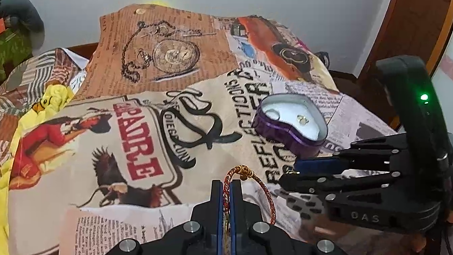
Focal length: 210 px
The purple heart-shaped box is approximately 4in in width.
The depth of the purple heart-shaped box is 10in.
